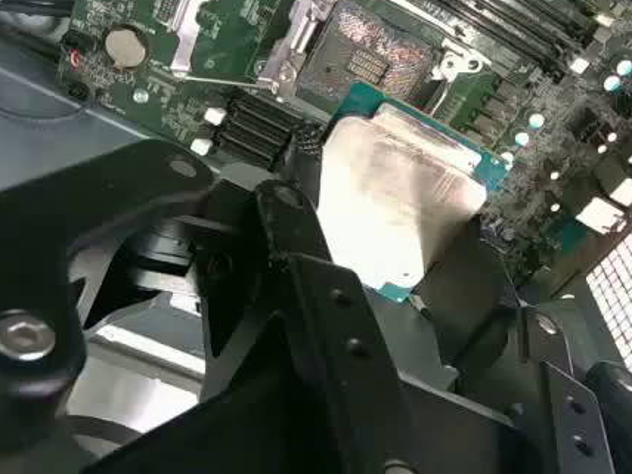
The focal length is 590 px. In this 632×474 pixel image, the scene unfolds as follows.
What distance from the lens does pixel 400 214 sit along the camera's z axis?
0.478 feet

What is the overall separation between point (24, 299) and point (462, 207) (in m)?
0.107

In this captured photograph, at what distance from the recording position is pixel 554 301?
0.327 meters

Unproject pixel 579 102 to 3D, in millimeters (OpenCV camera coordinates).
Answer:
(141, -72, 305)

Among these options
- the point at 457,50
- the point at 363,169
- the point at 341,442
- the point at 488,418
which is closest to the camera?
the point at 341,442

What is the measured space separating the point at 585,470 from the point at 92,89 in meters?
0.309

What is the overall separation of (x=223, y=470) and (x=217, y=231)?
0.050 meters

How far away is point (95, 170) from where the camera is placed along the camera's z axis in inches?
3.62

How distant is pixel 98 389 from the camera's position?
0.389m

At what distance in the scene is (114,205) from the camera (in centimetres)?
8.7

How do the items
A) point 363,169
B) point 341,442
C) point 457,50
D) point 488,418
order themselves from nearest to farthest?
point 341,442, point 488,418, point 363,169, point 457,50

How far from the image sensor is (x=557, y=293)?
13.43 inches

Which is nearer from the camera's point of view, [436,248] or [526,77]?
[436,248]

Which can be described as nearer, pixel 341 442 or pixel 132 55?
pixel 341 442

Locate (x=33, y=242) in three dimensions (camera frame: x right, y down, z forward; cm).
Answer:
(-3.5, 0.1, 7.4)

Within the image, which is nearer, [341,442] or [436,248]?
[341,442]

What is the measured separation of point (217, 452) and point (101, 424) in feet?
1.128

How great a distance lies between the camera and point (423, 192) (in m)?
0.143

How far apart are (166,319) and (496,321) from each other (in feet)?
0.507

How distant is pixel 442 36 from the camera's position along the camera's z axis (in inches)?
11.36

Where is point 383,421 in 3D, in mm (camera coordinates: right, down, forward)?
(8, 22, 69)

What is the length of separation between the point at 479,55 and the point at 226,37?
129 mm

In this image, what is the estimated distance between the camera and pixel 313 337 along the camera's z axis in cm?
7.7
